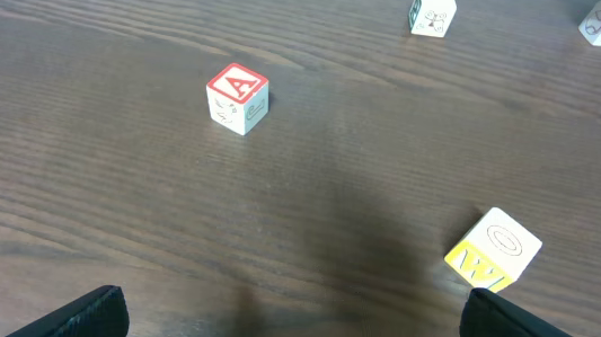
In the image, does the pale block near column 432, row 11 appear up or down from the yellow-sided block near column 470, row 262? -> Up.
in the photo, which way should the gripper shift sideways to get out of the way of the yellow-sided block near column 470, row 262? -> Left.
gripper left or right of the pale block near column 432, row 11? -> Left.
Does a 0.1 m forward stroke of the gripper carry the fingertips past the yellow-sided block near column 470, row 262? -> Yes.
